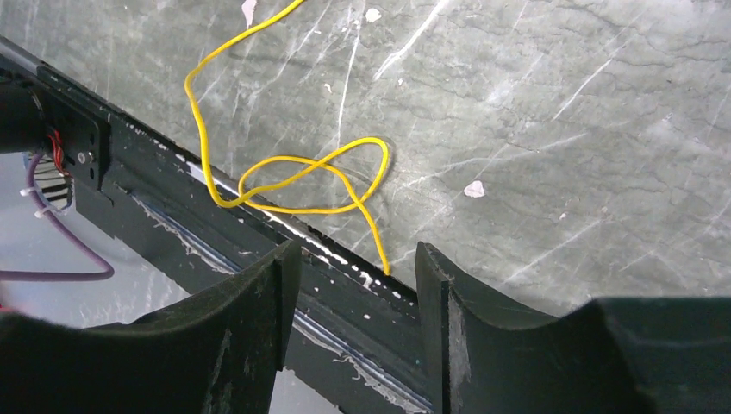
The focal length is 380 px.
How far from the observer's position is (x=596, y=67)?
0.16 metres

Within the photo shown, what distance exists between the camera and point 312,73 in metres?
0.22

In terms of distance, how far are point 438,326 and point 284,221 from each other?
0.18m

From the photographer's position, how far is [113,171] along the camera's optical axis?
340 mm

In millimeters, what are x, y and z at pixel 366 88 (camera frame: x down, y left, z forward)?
(-65, 3, 210)

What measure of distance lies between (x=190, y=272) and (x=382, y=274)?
0.601ft

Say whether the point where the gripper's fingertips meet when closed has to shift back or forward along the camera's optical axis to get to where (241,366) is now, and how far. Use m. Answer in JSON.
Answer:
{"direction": "back", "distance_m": 0.066}

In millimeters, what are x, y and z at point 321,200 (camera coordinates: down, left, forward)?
(-3, 33, 244)

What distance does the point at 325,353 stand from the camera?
0.27 m

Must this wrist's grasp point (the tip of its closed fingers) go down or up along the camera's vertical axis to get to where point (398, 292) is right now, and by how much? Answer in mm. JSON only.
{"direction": "down", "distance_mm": 36}

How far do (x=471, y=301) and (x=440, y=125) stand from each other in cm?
12.7

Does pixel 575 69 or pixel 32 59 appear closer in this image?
pixel 575 69

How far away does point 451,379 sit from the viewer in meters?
0.08

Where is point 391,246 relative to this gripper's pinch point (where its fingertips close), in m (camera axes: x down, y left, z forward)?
(0.006, -0.018, 0.078)

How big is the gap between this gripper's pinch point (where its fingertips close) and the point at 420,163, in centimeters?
7.7

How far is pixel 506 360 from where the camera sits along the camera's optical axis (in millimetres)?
51

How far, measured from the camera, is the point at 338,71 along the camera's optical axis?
0.706ft

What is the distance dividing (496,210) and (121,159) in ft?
1.07

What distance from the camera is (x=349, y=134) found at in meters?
0.22

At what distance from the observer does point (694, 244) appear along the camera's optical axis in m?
0.16

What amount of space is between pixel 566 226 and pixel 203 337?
6.64 inches

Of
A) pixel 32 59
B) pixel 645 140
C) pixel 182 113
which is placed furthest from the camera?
pixel 32 59

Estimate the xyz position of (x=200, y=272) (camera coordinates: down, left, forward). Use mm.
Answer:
(56, 144, 312)

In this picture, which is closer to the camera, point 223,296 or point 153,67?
point 223,296

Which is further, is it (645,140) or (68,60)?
(68,60)

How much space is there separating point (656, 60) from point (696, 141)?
0.04m

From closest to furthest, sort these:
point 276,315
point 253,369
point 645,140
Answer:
point 253,369, point 276,315, point 645,140
